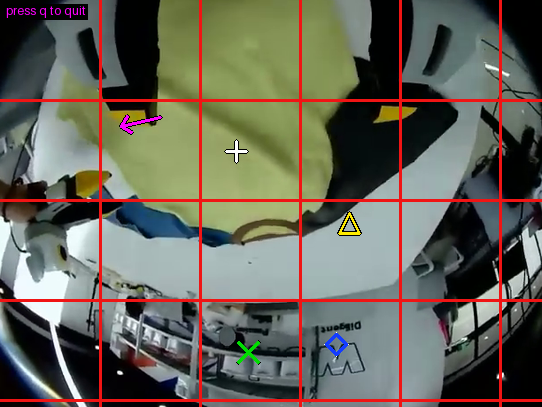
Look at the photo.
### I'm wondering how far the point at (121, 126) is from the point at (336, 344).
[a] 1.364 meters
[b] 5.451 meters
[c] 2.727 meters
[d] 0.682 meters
c

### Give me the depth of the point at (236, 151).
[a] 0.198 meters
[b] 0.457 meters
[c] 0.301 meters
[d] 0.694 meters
a

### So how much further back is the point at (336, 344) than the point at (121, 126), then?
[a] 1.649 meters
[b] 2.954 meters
a

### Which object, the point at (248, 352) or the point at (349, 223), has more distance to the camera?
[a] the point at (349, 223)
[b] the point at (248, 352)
b

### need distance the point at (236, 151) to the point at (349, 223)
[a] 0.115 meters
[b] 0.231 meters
b

